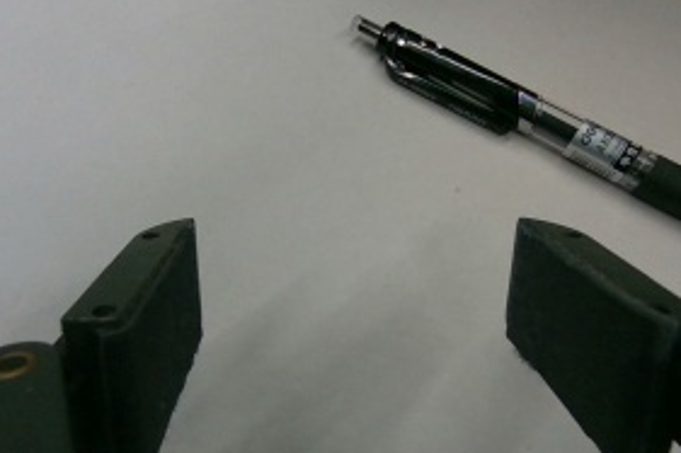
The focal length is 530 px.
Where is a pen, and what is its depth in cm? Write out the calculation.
Position in the image: (427, 69)
Endpoints: (582, 165), (602, 126)
Size in the image = √((602 − 582)² + (165 − 126)²) = 44 px
Real size ≈ 1.2 cm
Depth = focal length × real size ÷ size in the image = 530 × 1.2 ÷ 44 = 14.5 cm
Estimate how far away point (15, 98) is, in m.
0.159
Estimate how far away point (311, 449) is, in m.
0.111
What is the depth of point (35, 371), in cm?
6.3
